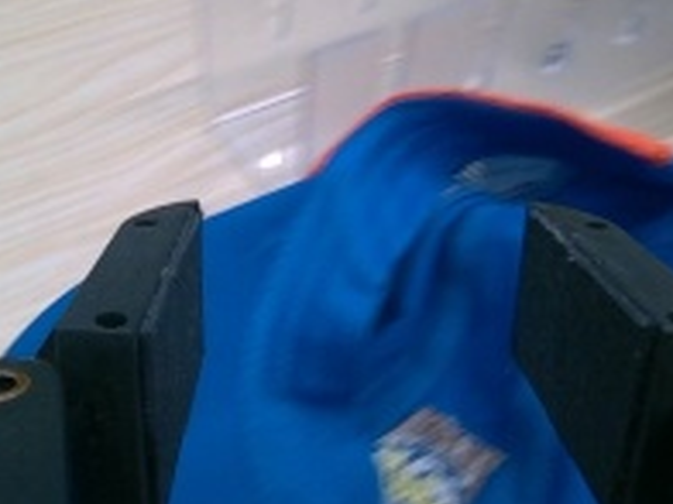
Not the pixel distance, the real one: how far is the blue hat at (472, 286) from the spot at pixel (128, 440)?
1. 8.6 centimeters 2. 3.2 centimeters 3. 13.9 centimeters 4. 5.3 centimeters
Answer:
3
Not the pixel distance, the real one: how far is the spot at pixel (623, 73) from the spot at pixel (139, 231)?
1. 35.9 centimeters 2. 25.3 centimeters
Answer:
2
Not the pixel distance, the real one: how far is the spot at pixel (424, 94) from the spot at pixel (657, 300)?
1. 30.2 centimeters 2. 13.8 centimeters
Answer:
2
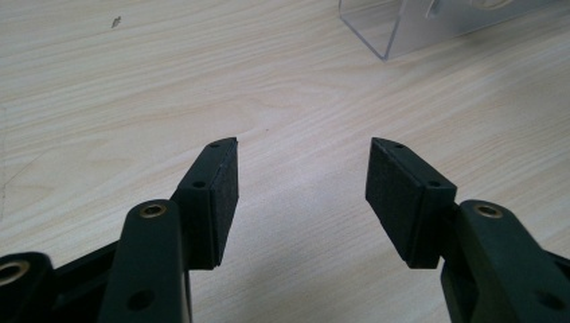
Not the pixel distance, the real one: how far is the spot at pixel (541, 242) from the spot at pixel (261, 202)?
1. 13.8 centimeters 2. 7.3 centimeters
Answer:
1
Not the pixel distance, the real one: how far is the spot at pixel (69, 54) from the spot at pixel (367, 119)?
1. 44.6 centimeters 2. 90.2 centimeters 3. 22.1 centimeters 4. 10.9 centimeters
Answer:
3
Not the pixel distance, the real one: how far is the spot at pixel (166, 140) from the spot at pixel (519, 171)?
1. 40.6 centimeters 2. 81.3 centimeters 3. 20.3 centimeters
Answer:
3
